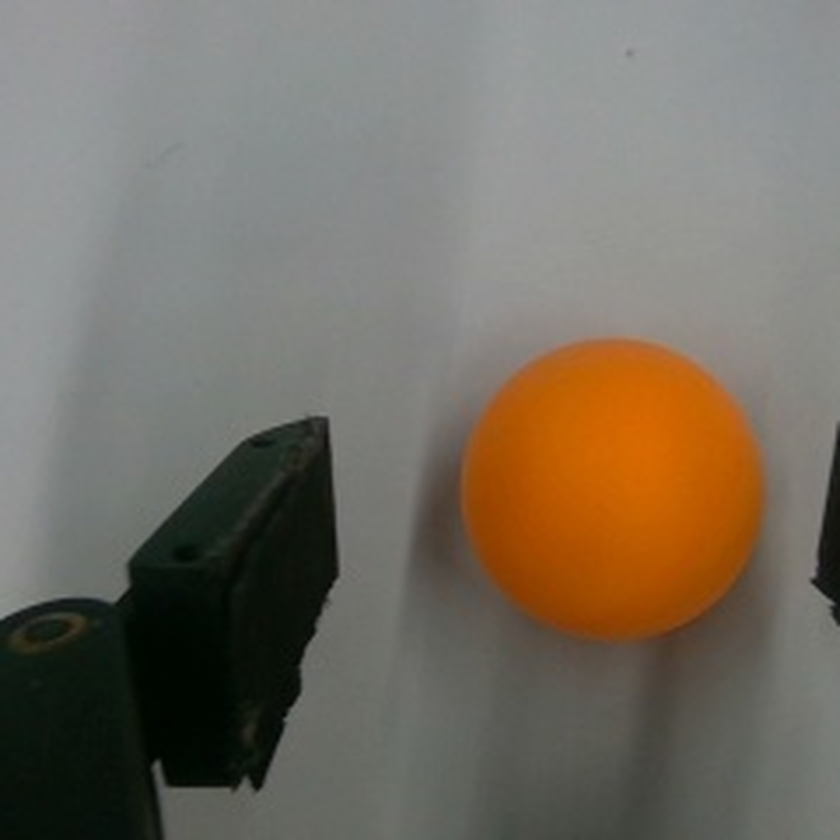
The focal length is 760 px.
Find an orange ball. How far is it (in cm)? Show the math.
Pixel: (614, 495)
Edge pixels: (509, 387), (720, 597)
Apparent span = √((720 − 509)² + (597 − 387)²) = 298 px
Physical span ≈ 3.7 cm
Distance from the camera = focal length × physical span / apparent span = 760 × 3.7 / 298 = 9.4 cm
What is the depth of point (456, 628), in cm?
12.5
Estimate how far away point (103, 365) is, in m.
0.137
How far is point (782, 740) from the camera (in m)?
0.118
